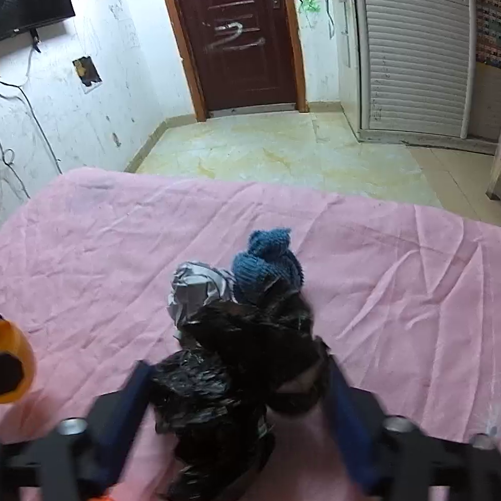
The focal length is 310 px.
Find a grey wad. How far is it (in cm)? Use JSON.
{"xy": [196, 291], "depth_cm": 12.2}
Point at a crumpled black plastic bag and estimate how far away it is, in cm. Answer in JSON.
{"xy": [232, 378], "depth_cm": 9.6}
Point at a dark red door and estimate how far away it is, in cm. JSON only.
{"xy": [232, 25], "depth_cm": 169.6}
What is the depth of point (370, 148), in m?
1.649
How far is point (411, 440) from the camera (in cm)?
6.4
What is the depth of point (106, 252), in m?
0.202
